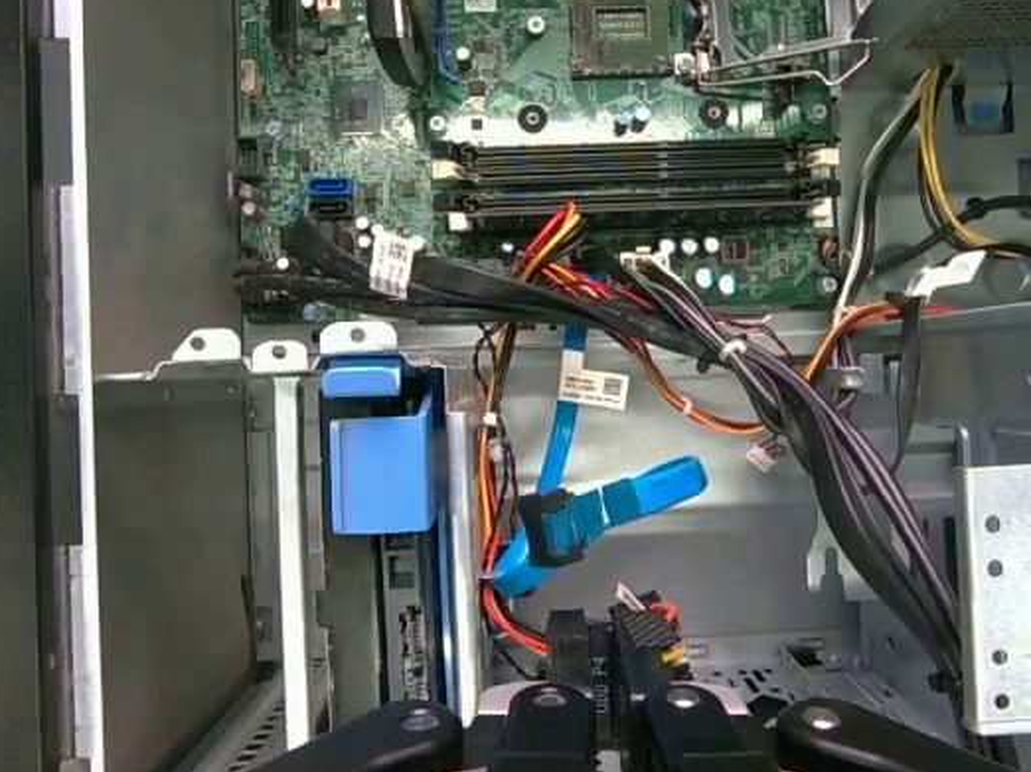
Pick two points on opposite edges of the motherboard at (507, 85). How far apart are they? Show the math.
True span ≈ 24.4 cm
Edges: (237, 85), (834, 85)
Span in pixels = 834 - 237 = 597 px
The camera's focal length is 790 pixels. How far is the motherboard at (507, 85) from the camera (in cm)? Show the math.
Distance from the camera = focal length · true span / span in pixels = 790 · 24.4 / 597 = 32.3 cm
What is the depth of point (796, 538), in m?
0.336
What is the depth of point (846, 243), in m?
0.328
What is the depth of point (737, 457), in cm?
33.6
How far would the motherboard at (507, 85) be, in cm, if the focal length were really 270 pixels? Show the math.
Distance from the camera = focal length · true span / span in pixels = 270 · 24.4 / 597 = 11.0 cm
